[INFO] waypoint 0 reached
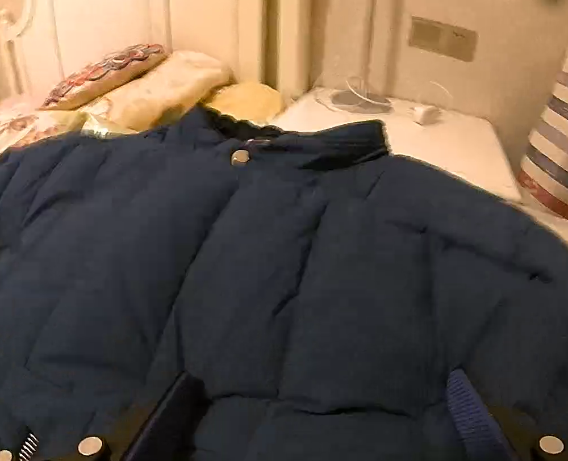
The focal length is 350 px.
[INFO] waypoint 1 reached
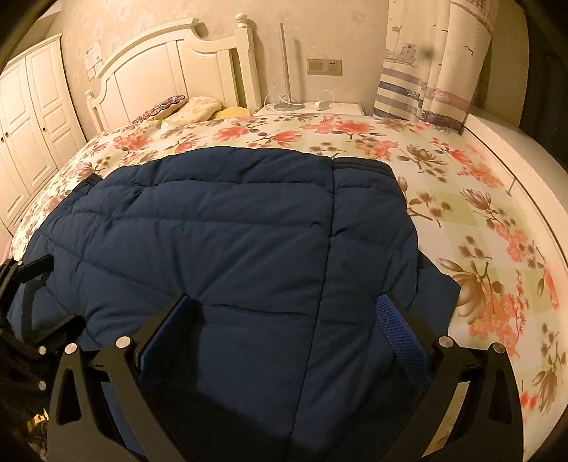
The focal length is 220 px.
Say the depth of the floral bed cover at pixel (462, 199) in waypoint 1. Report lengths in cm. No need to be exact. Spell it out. Twenty-one centimetres
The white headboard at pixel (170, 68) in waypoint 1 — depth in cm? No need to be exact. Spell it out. Eighty-nine centimetres
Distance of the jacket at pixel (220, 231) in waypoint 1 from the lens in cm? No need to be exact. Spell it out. Thirteen centimetres
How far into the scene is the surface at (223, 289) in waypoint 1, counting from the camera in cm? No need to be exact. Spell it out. Eleven centimetres
